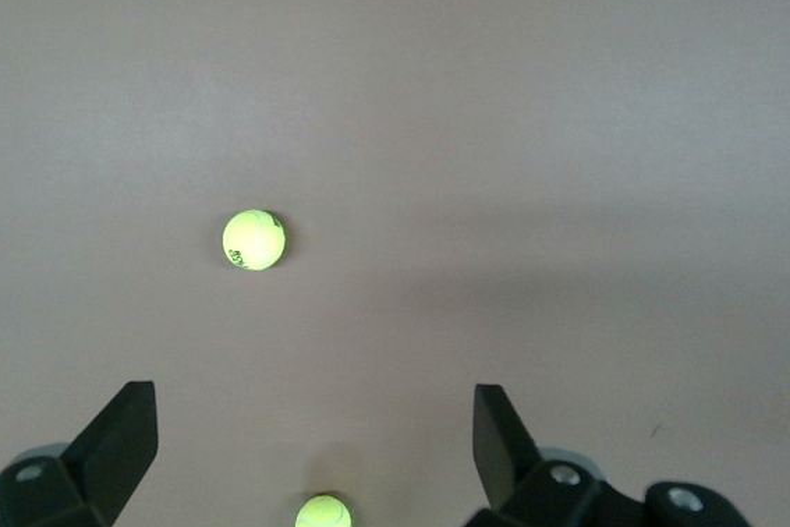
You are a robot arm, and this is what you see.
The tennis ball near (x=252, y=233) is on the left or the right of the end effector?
Left.
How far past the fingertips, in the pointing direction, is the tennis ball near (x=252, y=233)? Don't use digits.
Forty-two centimetres.
